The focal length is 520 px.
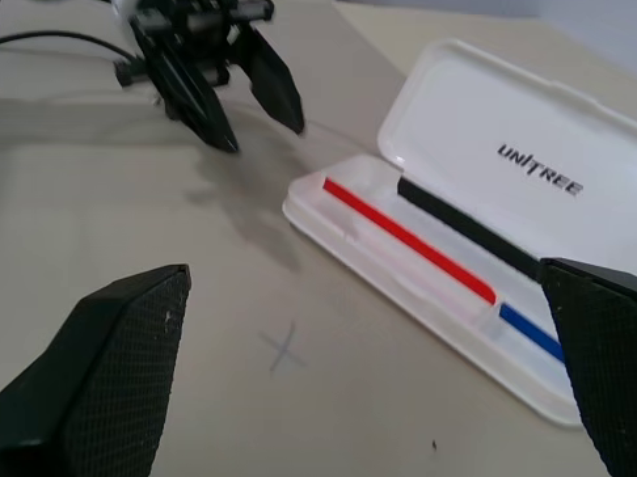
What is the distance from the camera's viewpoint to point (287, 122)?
0.287 meters

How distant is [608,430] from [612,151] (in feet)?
0.833

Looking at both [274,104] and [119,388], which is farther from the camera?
[274,104]

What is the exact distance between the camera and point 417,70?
13.40 inches

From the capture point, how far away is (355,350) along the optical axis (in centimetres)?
25.2

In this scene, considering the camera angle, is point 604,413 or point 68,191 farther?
point 68,191

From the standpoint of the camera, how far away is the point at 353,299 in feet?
0.913

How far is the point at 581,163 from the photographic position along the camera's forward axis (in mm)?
296

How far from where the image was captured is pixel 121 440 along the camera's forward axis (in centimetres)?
6.8

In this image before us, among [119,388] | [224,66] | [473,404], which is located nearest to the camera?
[119,388]

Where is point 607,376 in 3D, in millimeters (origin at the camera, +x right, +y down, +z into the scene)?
(44, 21, 77)

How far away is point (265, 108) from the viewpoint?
300 mm

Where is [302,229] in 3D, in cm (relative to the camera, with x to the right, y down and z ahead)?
(-1.0, -0.5, 31.2)

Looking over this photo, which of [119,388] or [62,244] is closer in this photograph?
[119,388]

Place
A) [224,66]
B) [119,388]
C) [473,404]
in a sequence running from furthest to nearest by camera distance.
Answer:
1. [224,66]
2. [473,404]
3. [119,388]

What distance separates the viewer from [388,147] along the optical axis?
0.351 metres

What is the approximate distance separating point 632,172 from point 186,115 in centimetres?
24.2

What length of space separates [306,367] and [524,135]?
194 mm

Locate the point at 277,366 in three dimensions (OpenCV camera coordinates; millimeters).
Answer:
(-19, 58, 236)

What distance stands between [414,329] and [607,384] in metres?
0.194

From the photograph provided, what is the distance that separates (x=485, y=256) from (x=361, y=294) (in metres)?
0.089

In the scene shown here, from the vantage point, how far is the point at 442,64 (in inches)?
13.04
